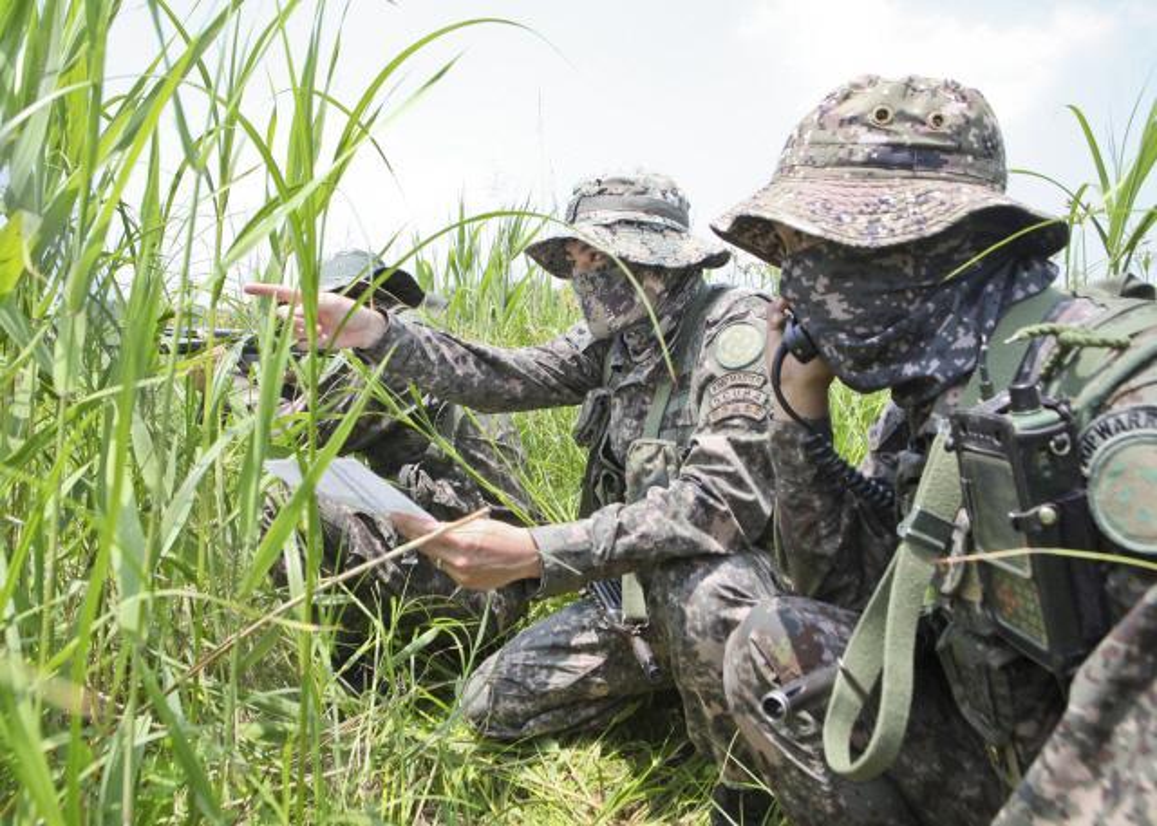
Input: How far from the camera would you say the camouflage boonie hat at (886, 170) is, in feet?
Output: 5.9
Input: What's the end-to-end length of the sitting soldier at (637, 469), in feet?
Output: 3.2
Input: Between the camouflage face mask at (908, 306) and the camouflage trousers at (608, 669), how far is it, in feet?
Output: 2.8
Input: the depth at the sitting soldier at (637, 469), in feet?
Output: 7.8
